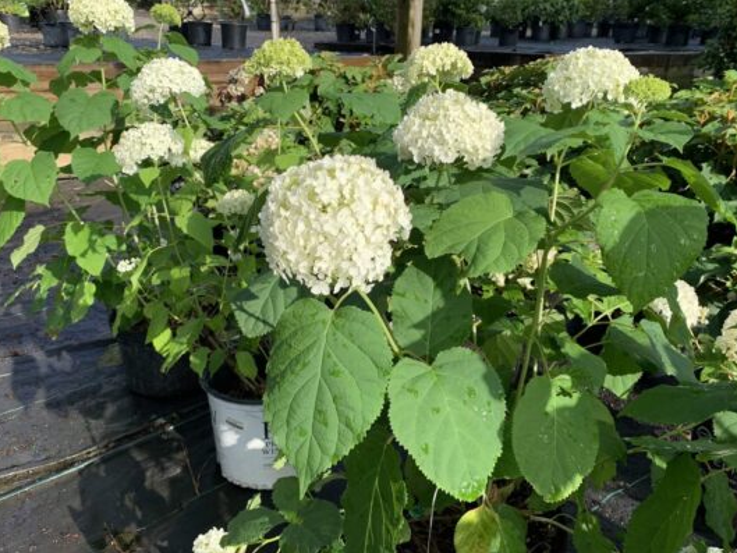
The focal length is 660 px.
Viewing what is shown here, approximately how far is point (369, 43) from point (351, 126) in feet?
21.1

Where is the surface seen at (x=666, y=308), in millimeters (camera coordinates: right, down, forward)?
(784, 85, 1726)

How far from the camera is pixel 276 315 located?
1120 millimetres

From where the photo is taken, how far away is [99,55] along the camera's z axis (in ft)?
7.06

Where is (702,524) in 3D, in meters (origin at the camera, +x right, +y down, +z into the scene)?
(1.01, 0.75, 1.97)

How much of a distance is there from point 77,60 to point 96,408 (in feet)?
4.09

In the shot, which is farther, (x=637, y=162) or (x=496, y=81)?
(x=496, y=81)

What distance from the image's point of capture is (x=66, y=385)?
260 centimetres

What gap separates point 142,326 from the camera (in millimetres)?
2484

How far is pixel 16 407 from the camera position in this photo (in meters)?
2.46

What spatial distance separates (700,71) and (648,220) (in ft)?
21.5

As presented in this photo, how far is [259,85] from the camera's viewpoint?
4.41m

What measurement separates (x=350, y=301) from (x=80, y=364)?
1940mm

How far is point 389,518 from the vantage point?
1.06m

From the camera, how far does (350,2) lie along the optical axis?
9724mm

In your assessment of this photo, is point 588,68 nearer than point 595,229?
No

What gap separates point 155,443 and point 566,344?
159 centimetres

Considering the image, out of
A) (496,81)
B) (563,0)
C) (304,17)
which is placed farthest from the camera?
(304,17)

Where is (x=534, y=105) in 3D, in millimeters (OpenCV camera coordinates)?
(924, -954, 3678)

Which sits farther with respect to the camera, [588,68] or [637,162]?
[637,162]

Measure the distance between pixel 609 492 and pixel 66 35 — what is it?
8.21 metres

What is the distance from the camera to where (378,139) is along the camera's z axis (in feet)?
4.90

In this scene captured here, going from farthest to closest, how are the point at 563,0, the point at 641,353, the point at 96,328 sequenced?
the point at 563,0 → the point at 96,328 → the point at 641,353
